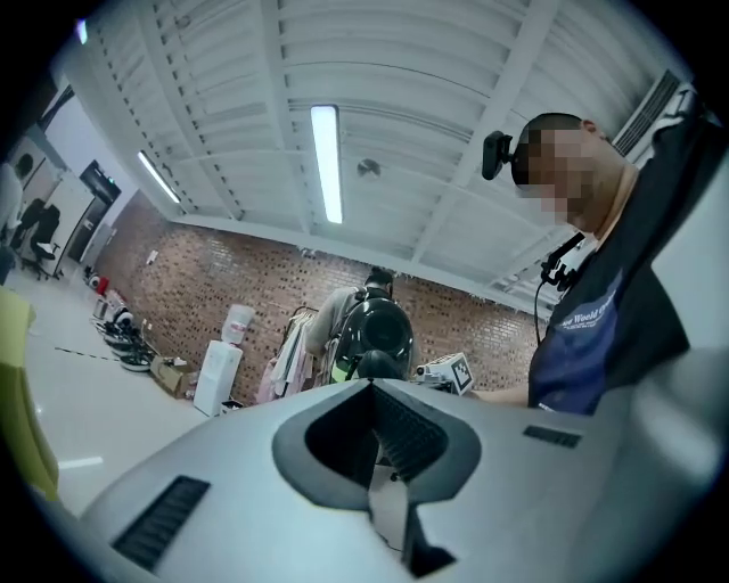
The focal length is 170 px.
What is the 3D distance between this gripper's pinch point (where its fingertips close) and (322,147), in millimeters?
1567

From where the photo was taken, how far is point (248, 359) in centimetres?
182.1

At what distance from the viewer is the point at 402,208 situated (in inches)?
78.11

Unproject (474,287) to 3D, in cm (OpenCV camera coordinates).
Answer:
(167.4, -10.6, 251.1)

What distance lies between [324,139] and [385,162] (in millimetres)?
714

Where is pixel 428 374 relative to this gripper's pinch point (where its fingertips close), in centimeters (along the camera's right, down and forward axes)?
(10.4, 9.9, 19.1)

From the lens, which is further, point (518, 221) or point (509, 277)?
point (509, 277)

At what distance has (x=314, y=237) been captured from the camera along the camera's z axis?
2527 millimetres

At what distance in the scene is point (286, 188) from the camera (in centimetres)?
201.9

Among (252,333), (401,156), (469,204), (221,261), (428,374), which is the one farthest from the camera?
(221,261)

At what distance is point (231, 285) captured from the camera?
211.6 cm

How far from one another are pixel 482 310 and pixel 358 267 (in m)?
2.016

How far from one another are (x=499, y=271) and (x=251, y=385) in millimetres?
3956

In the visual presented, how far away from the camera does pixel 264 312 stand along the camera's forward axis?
2.049 m

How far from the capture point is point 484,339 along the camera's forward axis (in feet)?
7.291

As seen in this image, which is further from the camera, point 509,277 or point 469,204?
point 509,277

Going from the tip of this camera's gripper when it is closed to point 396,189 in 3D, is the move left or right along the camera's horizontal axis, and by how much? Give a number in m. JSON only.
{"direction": "right", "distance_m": 0.298}

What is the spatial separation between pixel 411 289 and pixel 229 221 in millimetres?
3433

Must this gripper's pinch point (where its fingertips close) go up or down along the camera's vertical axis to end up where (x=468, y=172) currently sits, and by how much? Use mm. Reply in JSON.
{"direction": "up", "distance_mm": 1108}

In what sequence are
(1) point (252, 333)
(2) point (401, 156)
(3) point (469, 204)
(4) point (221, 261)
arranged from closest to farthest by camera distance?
(2) point (401, 156) < (3) point (469, 204) < (1) point (252, 333) < (4) point (221, 261)

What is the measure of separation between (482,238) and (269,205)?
3.213 metres

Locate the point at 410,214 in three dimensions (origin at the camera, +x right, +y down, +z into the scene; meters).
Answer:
(0.517, -1.009, 2.036)

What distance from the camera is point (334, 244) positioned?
2514 mm

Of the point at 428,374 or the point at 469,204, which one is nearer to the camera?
the point at 428,374

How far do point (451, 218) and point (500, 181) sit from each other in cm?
69.9

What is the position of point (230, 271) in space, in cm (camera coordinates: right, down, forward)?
(-210.8, -34.2, 218.5)

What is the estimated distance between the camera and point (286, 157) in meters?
1.385
